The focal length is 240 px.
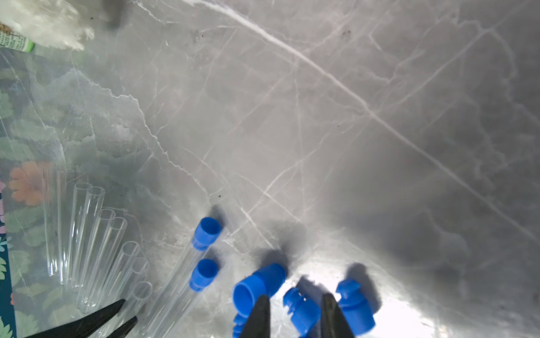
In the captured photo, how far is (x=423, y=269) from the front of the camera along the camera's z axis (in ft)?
0.325

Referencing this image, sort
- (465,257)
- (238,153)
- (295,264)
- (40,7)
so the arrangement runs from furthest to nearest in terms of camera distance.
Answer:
(40,7) → (238,153) → (295,264) → (465,257)

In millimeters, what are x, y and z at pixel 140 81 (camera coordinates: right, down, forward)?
(-115, -73, 224)

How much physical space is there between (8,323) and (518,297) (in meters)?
0.880

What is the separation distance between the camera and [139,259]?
241mm

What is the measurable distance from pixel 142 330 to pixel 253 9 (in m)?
0.285

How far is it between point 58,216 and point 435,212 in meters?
0.462

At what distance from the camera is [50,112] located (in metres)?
0.361

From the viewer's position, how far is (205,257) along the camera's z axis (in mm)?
184

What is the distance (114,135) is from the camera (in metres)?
0.257

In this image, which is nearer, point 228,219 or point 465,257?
point 465,257

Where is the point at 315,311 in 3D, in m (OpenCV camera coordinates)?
(0.025, 0.071, 0.124)

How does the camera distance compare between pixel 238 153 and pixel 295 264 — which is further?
pixel 238 153

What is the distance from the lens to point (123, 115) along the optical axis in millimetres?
244

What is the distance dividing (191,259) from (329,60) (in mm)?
169

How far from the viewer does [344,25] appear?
116 millimetres

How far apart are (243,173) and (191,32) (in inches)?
4.27

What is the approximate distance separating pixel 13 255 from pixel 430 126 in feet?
2.468

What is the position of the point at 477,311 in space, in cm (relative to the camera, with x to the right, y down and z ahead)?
(8.5, 5.4, 8.8)

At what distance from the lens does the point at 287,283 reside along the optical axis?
0.142 metres

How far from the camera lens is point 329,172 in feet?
0.404

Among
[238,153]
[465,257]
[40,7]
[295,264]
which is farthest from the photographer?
[40,7]
